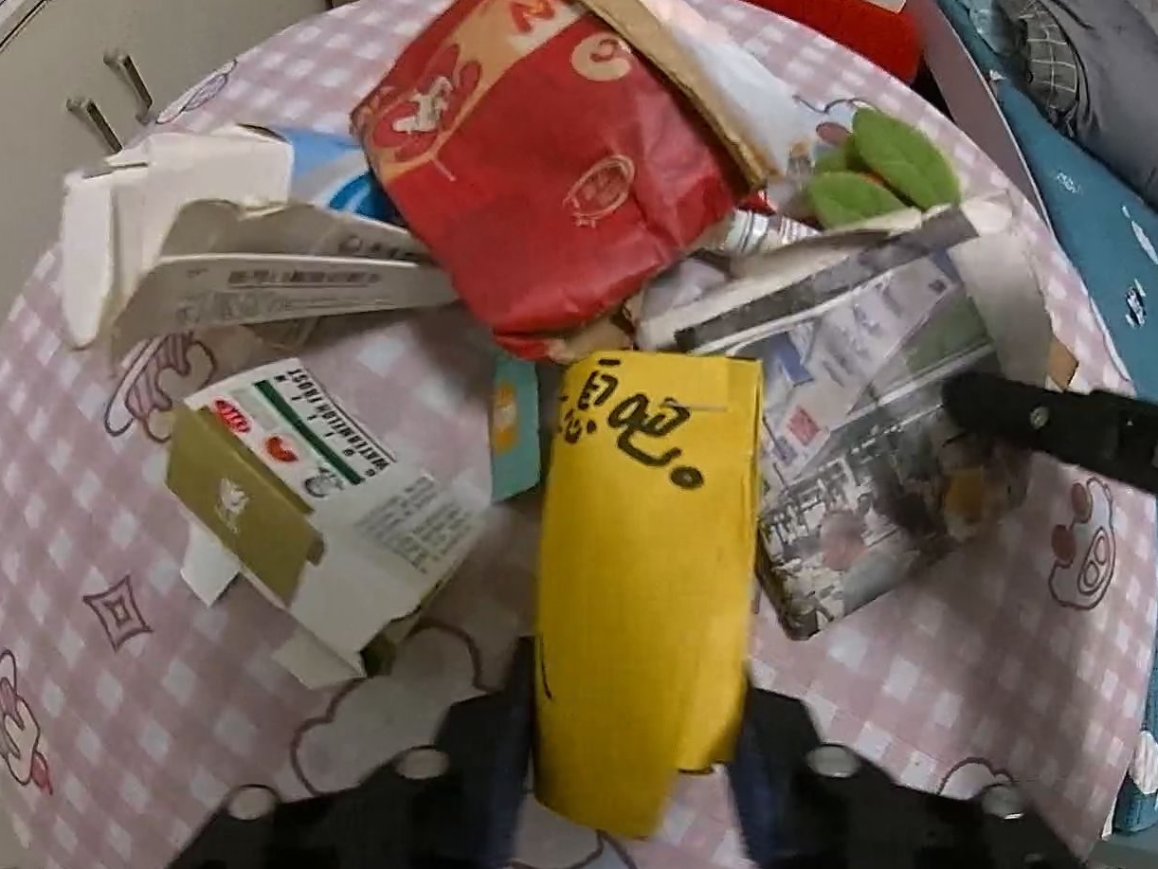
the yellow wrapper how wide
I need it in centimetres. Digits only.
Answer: 3.5
